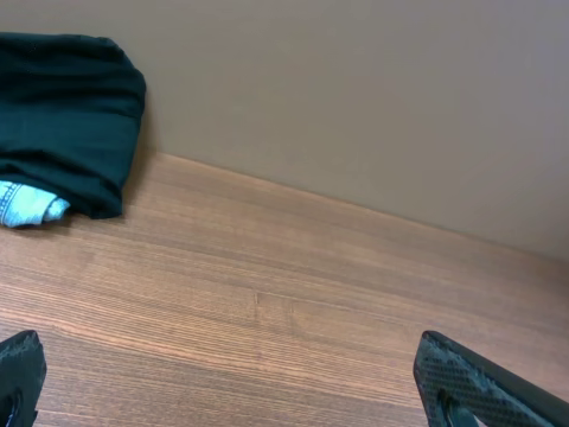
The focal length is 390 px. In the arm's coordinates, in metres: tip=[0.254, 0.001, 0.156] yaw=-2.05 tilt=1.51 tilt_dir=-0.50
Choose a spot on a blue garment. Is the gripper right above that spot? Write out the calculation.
Blue garment: at (7, 202)
Spot straight below the gripper: below the picture
Error right in the picture ~ -0.174 m
Error up in the picture ~ 0.246 m
Picture right, in the arm's axes = (cos(yaw), sin(yaw)) = (cos(-2.05), sin(-2.05)) = (-0.461, -0.887)
Picture up, in the arm's axes = (-sin(yaw), cos(yaw)) = (0.887, -0.461)
Move = error right * picture right + error up * picture up = -0.174 * (-0.461, -0.887) + 0.246 * (0.887, -0.461) = (0.298, 0.041) m
Goal = tip + move = (0.254, 0.001) + (0.298, 0.041) = (0.552, 0.042) m
Distance to move = sqrt(0.298**2 + 0.041**2) = 0.301 m
Lined up (within 0.02 m)? 0.301 >= 0.02, so no
